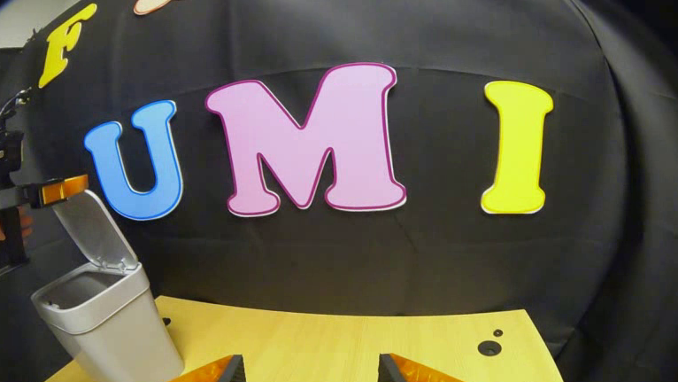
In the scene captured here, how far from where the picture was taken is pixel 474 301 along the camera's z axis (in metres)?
0.568

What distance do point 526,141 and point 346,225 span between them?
0.406m

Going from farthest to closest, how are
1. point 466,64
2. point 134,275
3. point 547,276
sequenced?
point 547,276
point 466,64
point 134,275

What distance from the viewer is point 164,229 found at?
60.1 cm

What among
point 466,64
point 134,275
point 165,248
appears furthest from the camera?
point 165,248

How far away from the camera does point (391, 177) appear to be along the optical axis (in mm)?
505

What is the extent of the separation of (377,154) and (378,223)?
5.91 inches

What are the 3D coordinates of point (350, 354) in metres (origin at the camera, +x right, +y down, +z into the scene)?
(0.034, 0.380, 0.496)

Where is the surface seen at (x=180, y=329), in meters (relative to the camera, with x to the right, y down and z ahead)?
(-0.417, 0.398, 0.569)

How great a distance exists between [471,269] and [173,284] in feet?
2.573

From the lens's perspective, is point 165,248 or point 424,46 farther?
point 165,248

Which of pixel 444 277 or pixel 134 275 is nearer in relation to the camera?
pixel 134 275

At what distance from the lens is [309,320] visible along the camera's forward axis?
625 millimetres

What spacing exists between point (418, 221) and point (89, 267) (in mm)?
729

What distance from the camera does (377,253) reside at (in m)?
0.558

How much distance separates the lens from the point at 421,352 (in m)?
0.484

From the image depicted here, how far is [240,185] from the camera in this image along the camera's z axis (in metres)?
0.542

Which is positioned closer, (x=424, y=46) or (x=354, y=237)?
(x=424, y=46)

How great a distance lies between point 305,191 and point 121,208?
1.666 feet

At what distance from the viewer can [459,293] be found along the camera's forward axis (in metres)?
0.566

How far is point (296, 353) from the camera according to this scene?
0.503 meters

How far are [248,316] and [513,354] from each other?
0.667m

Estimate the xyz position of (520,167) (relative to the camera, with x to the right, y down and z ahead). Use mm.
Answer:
(348, -67, 460)
